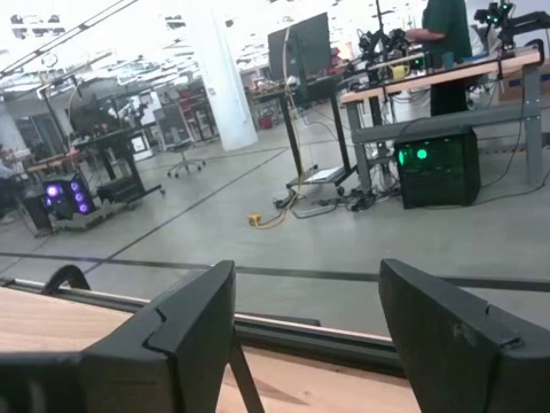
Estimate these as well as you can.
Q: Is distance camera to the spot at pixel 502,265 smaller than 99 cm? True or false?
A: False
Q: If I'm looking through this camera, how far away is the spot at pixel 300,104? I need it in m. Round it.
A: The spot at pixel 300,104 sits about 2.97 m away.
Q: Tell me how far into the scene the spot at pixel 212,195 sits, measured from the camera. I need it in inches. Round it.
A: That's 168 in.
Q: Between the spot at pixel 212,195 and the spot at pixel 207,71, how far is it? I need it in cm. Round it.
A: Approximately 204 cm.
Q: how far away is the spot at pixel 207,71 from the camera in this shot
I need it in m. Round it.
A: Approximately 5.24 m.
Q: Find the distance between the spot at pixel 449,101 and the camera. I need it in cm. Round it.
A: 266 cm.
